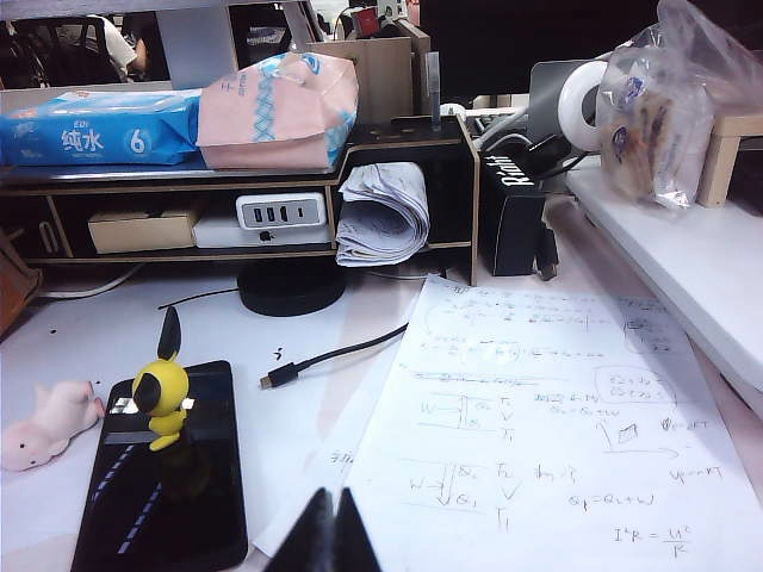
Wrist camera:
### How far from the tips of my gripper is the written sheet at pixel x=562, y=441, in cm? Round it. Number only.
26

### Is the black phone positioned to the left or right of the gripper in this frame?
left

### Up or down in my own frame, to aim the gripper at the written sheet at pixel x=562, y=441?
down

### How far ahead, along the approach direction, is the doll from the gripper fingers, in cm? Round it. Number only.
17

